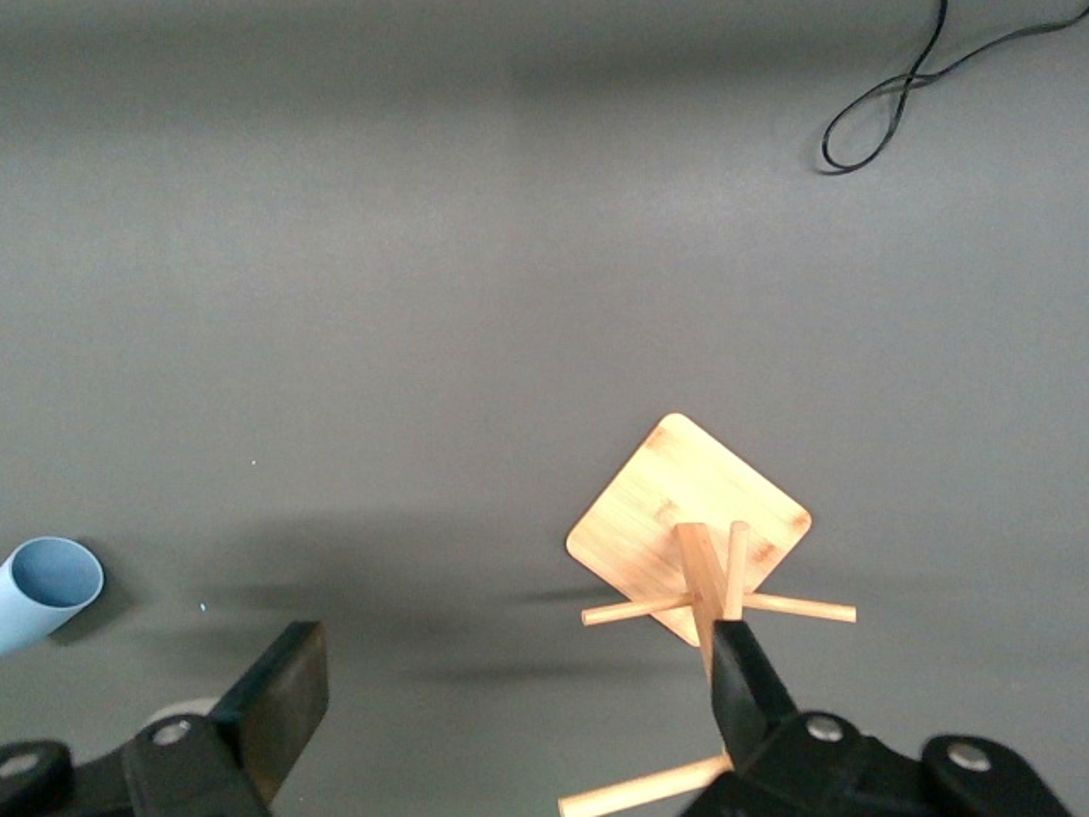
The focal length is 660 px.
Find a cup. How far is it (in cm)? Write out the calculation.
Position in the image: (51, 577)
Edges: (10, 555), (61, 623)
Size in the image = sqrt((61 - 10)^2 + (623 - 555)^2) = 85 px
Physical size: about 8.2 cm
Depth = focal length * physical size / size in the image = 660 * 8.2 / 85 = 63.7 cm
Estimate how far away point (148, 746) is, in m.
0.102
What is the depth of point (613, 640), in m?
0.620
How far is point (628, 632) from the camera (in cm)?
61.7
